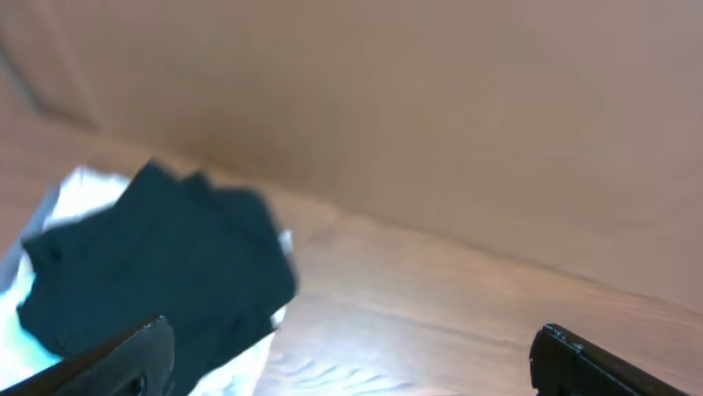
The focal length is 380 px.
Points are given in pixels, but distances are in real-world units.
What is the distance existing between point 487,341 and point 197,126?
0.55 m

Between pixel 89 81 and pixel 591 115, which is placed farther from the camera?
pixel 89 81

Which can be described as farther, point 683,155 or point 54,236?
point 683,155

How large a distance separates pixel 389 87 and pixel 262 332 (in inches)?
11.64

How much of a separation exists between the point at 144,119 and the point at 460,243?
54.7 cm

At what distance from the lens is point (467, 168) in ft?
1.67

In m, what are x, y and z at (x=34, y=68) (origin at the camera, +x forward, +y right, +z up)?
(0.487, -0.405, 0.166)

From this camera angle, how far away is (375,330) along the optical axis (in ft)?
1.81

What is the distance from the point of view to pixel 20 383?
0.198 feet

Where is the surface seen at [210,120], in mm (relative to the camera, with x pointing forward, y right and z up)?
(518, -191, 105)

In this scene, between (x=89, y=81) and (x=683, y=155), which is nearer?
(x=683, y=155)

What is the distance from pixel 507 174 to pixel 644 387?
18.77 inches

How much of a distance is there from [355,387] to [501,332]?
0.873 feet

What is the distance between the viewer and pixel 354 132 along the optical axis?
0.49 metres

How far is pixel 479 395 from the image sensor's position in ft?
1.79

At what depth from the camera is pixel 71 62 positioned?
1.523 ft

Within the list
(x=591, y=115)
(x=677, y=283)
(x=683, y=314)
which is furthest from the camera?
(x=683, y=314)

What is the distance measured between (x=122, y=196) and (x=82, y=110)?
0.894 feet

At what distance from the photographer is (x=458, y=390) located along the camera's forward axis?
541mm

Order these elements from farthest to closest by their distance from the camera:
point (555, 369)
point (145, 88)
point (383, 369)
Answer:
point (383, 369)
point (145, 88)
point (555, 369)

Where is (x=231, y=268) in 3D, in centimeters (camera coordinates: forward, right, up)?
(37.2, -11.7, -6.9)

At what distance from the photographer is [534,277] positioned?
69.1 centimetres

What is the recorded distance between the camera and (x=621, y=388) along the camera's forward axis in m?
0.06
